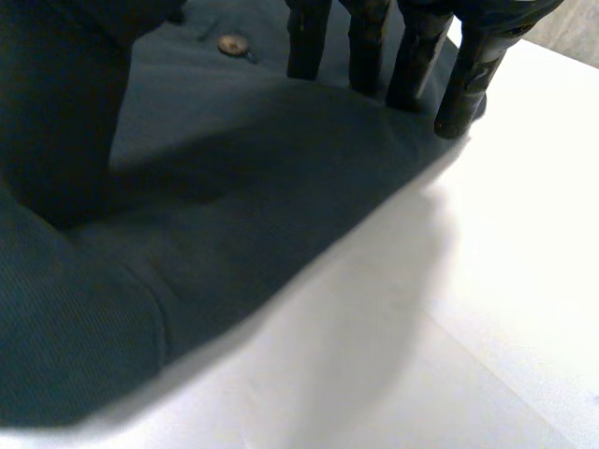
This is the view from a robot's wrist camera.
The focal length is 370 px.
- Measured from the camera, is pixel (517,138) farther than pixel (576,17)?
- No
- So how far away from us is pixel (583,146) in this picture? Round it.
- About 0.35 m
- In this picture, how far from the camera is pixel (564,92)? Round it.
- About 0.42 m
